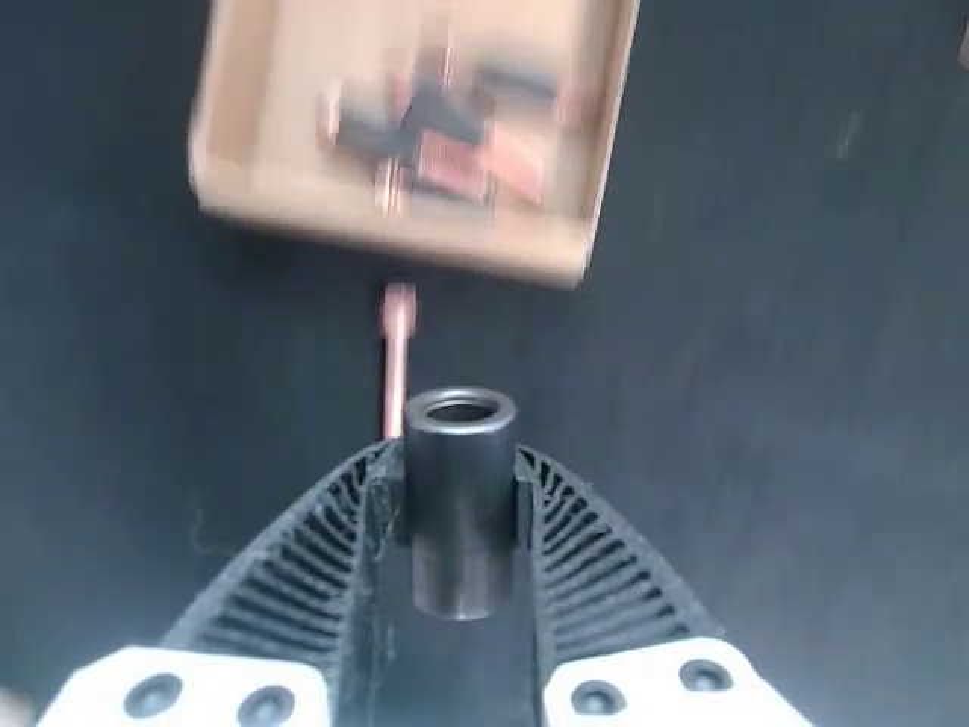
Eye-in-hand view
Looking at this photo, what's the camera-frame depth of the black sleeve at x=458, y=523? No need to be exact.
I'd say 5 inches.
